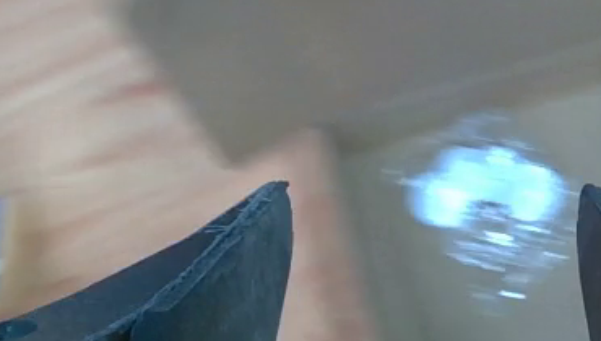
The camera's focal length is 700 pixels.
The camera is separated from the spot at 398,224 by 17.4 in.
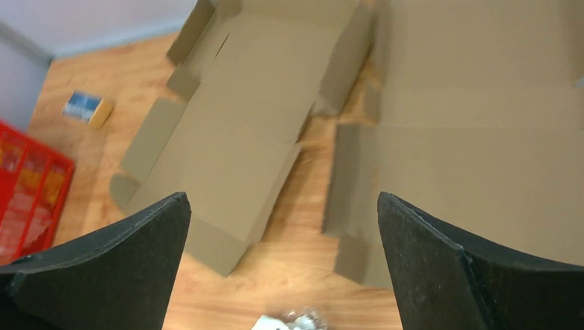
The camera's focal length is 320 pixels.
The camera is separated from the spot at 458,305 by 3.2 in.
